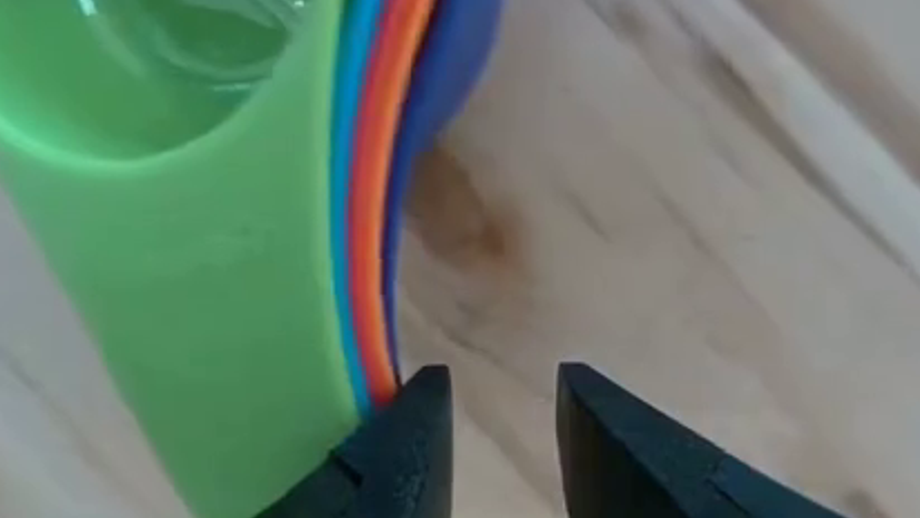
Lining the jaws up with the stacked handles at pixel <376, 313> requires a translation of 19 millimetres left and 16 millimetres up.
